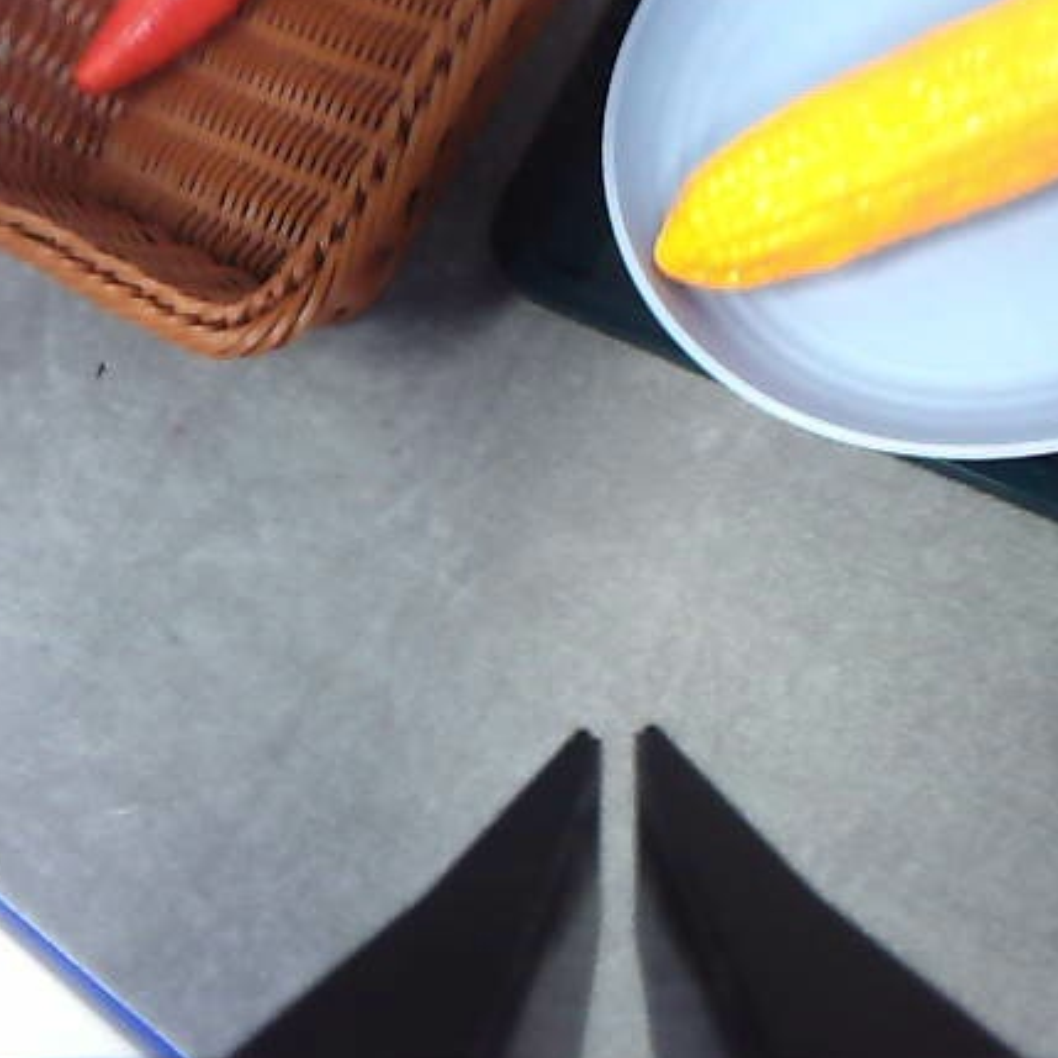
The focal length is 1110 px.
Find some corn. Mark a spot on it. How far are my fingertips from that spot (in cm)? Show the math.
Where the fingertips would meet: at (620, 761), depth: about 12.3 cm
Corn: at (1032, 90), depth: about 25.5 cm
Ahead = object depth - fingertip depth = 25.5 - 12.3 = 13.2 cm
Right of the fingertips: about 9.5 cm
Down from the fingertips: about -12.2 cm
Straight-line distance = sqrt(ahead^2 + right^2 + down^2) = sqrt(13.2^2 + 9.5^2 + (-12.2)^2) = 20.3 cm
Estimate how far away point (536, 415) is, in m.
0.325
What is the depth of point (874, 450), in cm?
29.2
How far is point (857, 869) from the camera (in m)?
0.263
